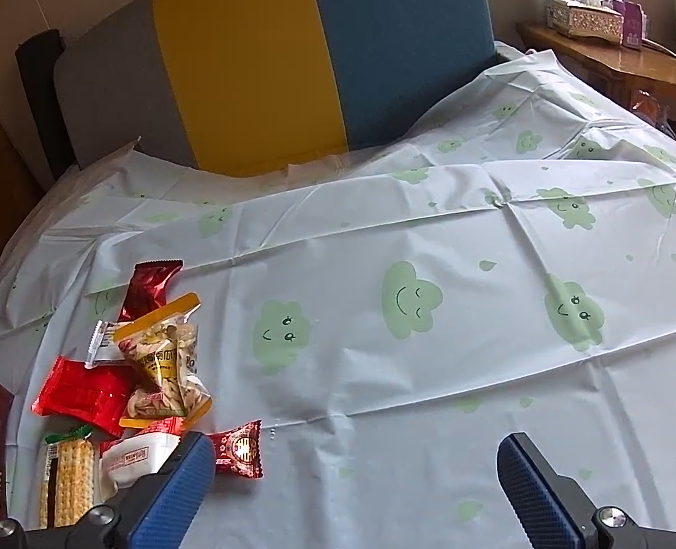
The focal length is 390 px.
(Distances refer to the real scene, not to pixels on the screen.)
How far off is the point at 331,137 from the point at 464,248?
2.122 feet

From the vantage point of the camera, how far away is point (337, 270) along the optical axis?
0.312m

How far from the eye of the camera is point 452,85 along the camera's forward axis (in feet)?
2.519

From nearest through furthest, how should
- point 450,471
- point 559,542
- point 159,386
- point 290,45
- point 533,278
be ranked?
point 559,542 → point 450,471 → point 159,386 → point 533,278 → point 290,45

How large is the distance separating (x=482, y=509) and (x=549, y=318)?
0.140 meters

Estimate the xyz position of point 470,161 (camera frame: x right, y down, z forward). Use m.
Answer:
(0.206, -0.184, 0.567)

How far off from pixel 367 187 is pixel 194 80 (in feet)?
2.164

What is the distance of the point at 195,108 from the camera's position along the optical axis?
82.2cm

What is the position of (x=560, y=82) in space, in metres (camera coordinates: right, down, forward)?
(0.396, -0.371, 0.560)

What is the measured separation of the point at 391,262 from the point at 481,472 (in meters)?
0.175

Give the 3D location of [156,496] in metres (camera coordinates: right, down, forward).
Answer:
(-0.044, 0.050, 0.072)

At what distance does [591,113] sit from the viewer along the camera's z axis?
46.3 cm

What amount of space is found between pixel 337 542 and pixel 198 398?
0.426ft

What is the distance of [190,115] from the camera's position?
2.727 ft

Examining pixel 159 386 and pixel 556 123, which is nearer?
pixel 159 386

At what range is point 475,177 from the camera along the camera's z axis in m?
0.366

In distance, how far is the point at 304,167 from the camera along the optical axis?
2.713 ft

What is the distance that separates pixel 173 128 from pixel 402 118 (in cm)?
55.0

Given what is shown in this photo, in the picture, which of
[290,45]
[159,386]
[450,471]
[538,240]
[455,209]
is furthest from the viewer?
[290,45]

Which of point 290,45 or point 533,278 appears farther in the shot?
point 290,45

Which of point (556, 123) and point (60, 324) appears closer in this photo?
point (60, 324)

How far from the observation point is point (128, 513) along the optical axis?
2.52 inches

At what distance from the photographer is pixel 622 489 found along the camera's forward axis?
0.483 feet
